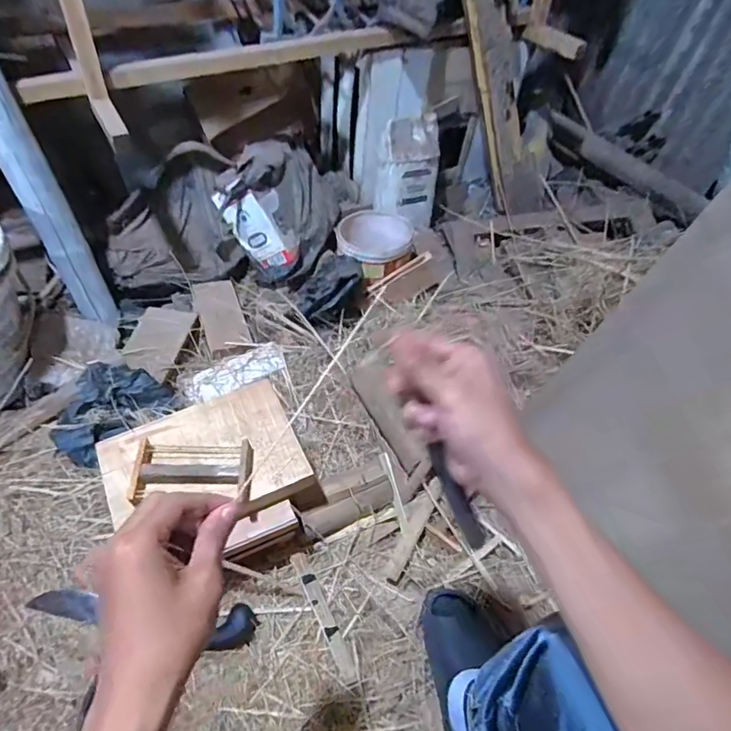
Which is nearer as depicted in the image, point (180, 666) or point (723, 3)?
point (180, 666)

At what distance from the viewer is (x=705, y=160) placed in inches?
56.83

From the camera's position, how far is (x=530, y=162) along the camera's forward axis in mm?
1405

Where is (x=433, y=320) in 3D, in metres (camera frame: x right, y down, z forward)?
(0.144, -0.092, 1.103)

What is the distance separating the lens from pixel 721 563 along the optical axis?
0.77 metres

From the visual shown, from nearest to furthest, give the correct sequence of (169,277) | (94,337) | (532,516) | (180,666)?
(180,666) < (532,516) < (94,337) < (169,277)

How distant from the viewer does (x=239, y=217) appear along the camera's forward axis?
1.19 m

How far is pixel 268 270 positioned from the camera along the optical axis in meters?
1.23

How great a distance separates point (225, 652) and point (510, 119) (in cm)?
130.2

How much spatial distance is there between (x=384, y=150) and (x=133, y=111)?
25.82 inches

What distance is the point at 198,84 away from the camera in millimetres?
1309

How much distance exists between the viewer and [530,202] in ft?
4.64

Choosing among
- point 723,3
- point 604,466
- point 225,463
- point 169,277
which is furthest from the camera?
point 723,3

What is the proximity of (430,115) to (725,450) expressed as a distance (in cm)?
98.5

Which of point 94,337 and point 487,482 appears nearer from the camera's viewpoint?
point 487,482

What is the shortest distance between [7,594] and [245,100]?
1271 mm

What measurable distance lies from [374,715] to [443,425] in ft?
1.81

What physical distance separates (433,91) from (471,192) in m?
0.30

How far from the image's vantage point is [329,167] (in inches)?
58.57

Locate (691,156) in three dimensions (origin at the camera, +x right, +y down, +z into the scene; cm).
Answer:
(88.0, -55.8, 147.8)

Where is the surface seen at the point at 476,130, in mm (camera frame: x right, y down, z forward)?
(288, -615, 1403)

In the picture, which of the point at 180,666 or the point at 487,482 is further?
the point at 487,482

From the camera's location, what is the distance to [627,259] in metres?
1.18
